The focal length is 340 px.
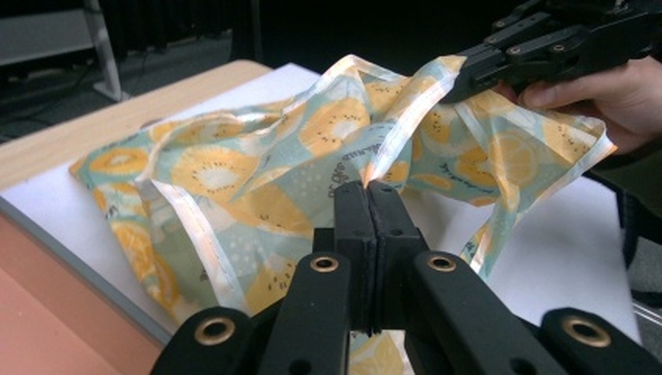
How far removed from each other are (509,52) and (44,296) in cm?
31.0

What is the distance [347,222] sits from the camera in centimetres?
8.9

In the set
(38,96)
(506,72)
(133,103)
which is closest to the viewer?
(506,72)

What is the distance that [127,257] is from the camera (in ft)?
0.795

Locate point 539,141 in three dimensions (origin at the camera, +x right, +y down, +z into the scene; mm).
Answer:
(122, -27, 197)

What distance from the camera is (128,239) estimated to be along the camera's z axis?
0.802 ft

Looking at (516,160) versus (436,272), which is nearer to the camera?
(436,272)

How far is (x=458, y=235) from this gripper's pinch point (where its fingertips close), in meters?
0.237

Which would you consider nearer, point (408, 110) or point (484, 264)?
point (408, 110)

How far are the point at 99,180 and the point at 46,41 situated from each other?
68.14 inches

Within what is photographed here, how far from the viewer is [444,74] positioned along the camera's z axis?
192 millimetres

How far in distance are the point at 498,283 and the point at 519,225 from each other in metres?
0.087

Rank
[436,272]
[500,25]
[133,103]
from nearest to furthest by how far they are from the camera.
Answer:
[436,272] < [500,25] < [133,103]

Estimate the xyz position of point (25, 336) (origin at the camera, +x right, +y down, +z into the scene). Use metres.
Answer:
(-0.180, 0.088, 0.199)

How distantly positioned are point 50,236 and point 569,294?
1.199 ft

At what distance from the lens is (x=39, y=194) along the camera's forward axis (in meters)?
0.281

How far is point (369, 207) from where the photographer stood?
0.098 meters

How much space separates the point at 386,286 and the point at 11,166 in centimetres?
40.3

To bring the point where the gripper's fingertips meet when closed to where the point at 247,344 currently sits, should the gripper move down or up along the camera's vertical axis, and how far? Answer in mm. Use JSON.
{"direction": "down", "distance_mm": 18}

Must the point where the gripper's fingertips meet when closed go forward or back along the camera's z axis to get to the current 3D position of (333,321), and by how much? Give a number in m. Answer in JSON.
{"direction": "back", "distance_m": 0.058}

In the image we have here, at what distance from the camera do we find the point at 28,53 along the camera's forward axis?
146.5 centimetres

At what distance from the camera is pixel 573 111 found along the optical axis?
0.753ft

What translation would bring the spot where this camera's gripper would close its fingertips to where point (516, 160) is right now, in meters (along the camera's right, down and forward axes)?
(0.103, -0.024, 0.092)

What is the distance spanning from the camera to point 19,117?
1.505 metres

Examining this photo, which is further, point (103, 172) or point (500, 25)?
point (103, 172)

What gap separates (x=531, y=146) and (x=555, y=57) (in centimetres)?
5.1

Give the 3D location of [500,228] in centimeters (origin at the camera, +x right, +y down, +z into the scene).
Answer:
(10.6, 2.6, 21.3)
